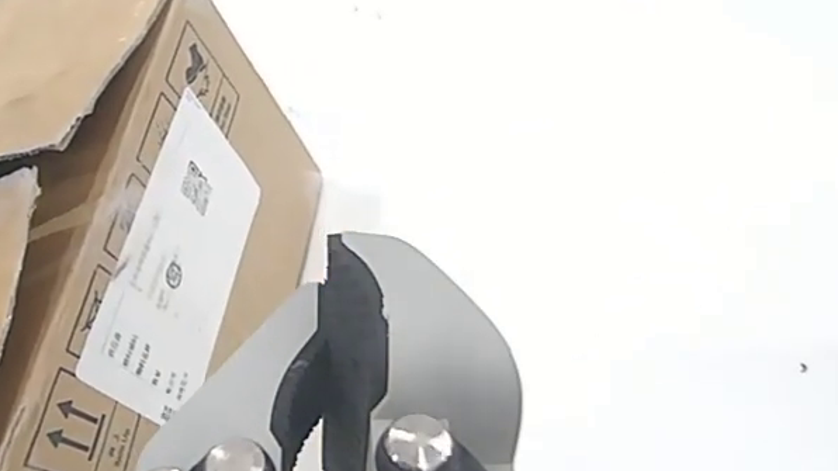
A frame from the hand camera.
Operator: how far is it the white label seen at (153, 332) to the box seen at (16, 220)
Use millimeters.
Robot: Straight line: 70 mm.
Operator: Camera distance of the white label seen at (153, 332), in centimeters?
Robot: Roughly 27.8 cm from the viewpoint.
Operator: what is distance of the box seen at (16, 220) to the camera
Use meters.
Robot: It's roughly 0.236 m from the lens.
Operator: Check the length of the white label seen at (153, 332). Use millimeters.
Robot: It's about 126 mm long.
